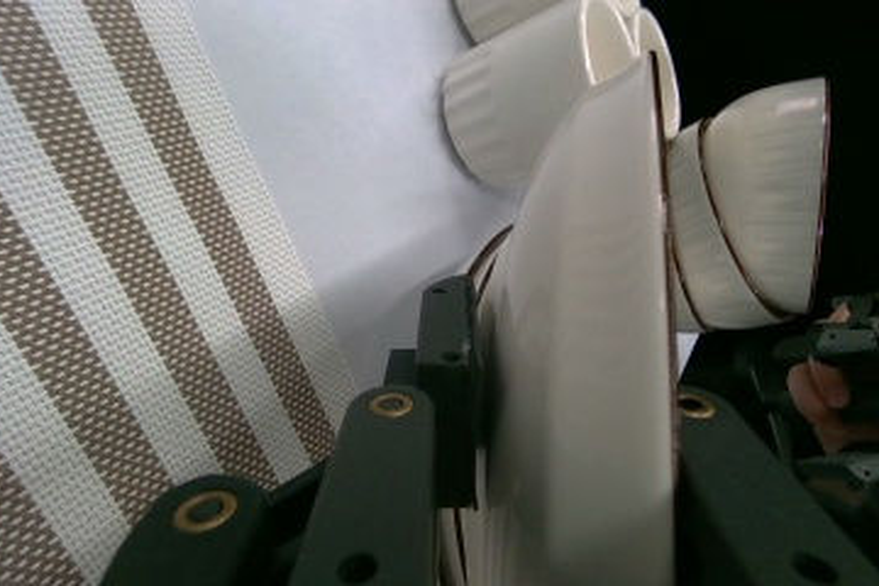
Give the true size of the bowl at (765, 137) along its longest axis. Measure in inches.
About 3.8 in, I think.

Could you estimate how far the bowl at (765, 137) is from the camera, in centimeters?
22.9 cm from the camera.

